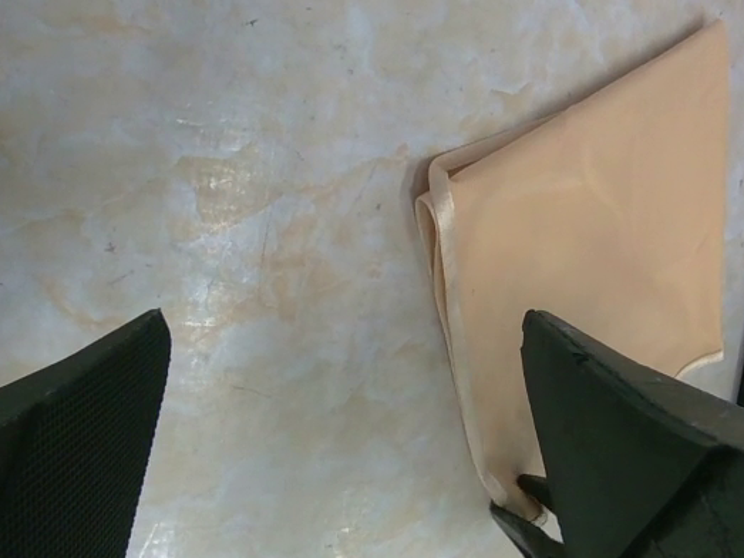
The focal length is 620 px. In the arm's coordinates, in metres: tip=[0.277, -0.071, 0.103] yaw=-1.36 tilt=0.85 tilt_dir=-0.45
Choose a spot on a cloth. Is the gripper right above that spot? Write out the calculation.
Cloth: at (572, 208)
Where the gripper would land: (203, 253)
Offset right in the picture ≈ 0.211 m
Offset up in the picture ≈ -0.003 m
Picture right, in the arm's axes = (cos(yaw), sin(yaw)) = (cos(-1.36), sin(-1.36)) = (0.209, -0.978)
Picture up, in the arm's axes = (-sin(yaw), cos(yaw)) = (0.978, 0.209)
Move = offset right × picture right + offset up × picture up = 0.211 × (0.209, -0.978) + (-0.003) × (0.978, 0.209) = (0.041, -0.207) m
Target = tip + move = (0.277, -0.071) + (0.041, -0.207) = (0.318, -0.278) m
Distance to move = √(0.041² + (-0.207)²) = 0.211 m
Lined up (within 0.02 m)? 0.211 ≥ 0.02, so no
